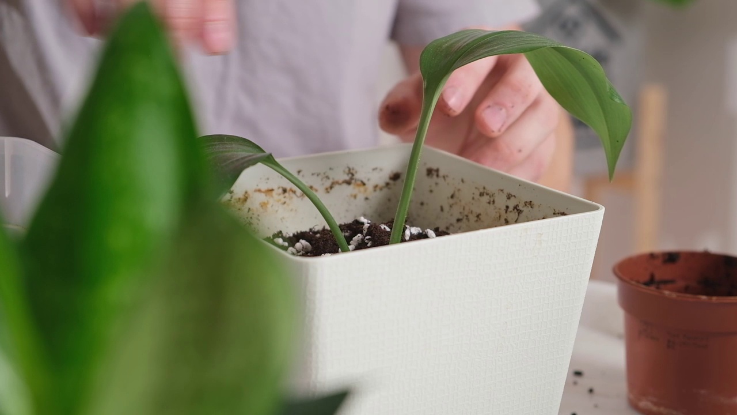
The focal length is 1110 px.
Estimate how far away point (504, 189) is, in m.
0.448
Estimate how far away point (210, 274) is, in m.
0.221
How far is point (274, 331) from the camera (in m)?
0.223
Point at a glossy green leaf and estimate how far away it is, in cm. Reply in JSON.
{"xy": [550, 71], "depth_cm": 43.7}
